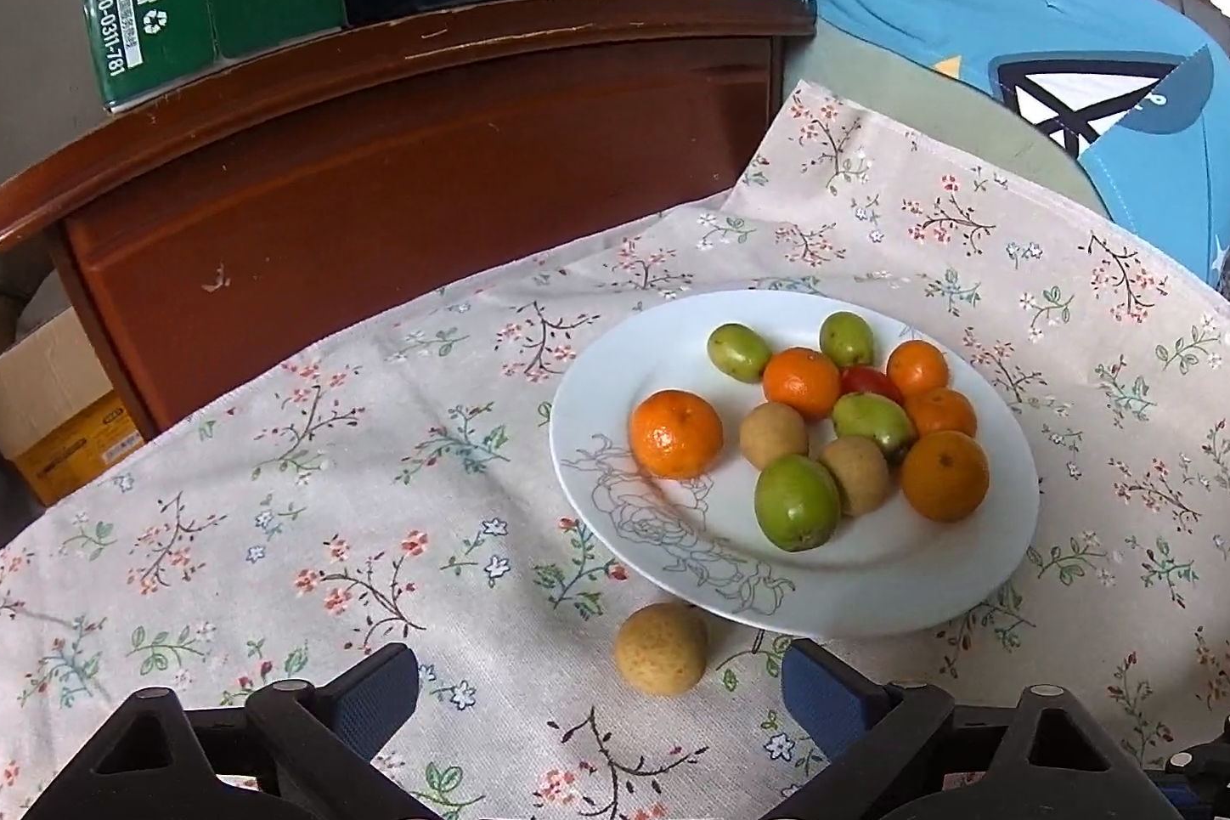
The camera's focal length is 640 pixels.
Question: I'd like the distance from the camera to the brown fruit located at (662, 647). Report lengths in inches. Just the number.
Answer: 6.8

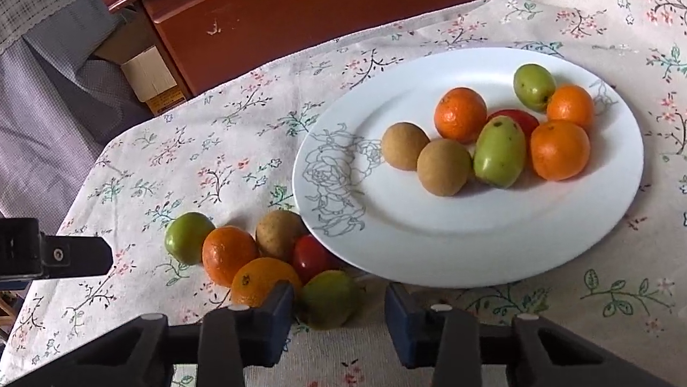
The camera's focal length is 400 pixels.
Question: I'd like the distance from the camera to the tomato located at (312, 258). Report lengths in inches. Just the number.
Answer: 7.4

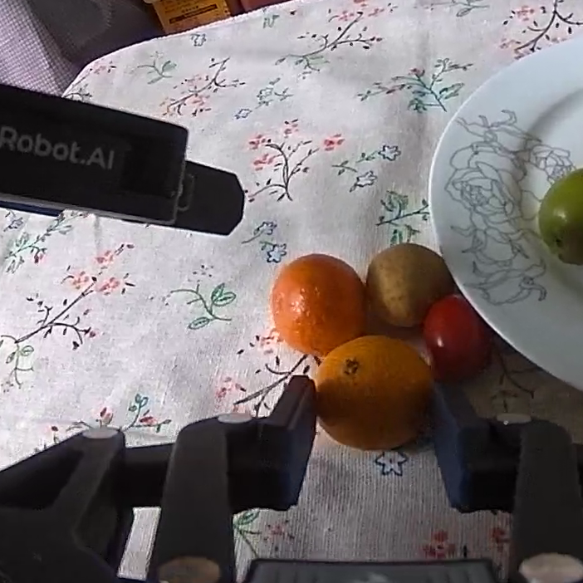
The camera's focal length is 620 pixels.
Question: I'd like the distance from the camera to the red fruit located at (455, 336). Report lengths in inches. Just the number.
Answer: 7.2

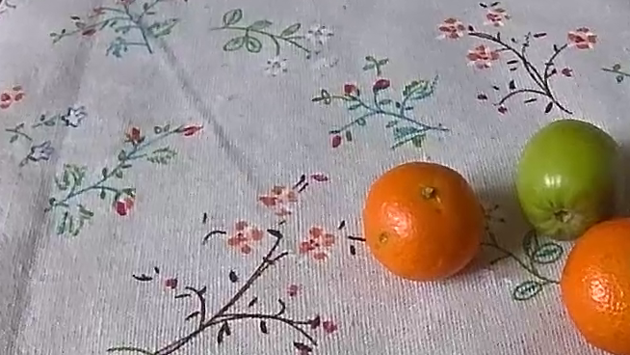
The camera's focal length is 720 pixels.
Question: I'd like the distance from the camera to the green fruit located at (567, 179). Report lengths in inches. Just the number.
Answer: 6.8

